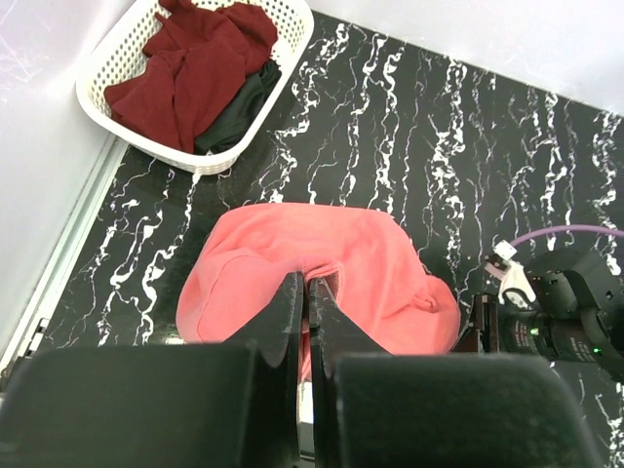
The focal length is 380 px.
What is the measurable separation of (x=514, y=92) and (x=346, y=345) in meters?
0.845

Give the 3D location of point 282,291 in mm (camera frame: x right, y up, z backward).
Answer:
(-10, -17, -124)

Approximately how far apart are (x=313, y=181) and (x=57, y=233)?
0.372 m

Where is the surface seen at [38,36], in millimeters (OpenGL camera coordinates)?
(-296, 217, -406)

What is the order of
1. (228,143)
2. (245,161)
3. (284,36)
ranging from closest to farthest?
(228,143) → (245,161) → (284,36)

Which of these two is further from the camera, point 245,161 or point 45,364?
point 245,161

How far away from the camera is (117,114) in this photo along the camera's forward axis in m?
0.516

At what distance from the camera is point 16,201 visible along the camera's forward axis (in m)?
0.438

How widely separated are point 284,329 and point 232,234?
423mm

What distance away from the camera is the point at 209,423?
0.032m

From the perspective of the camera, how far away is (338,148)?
0.635m

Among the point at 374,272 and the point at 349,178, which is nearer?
the point at 374,272

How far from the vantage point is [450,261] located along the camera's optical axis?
60.9 centimetres

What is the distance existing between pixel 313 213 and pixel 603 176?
1.957 feet

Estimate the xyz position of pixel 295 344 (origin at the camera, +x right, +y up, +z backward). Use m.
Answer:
(-0.004, -0.024, -0.086)

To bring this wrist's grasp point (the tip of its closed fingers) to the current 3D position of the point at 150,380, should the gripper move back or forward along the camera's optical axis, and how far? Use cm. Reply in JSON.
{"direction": "back", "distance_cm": 11.7}

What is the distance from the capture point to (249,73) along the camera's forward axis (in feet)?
1.892

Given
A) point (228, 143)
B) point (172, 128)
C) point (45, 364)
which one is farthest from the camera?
point (228, 143)

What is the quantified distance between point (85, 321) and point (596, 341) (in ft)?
1.879

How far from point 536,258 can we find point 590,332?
85mm

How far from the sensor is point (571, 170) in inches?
28.44

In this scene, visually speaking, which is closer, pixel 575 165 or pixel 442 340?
pixel 442 340

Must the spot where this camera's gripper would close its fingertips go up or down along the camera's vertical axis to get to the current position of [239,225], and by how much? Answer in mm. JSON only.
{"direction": "up", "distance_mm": 35}

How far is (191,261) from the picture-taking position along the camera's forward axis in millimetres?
529

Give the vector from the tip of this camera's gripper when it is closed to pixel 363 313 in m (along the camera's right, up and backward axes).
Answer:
(0.068, -0.082, -0.358)

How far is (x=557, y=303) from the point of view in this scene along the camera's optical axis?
377 millimetres

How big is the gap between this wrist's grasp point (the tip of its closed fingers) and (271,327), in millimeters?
57
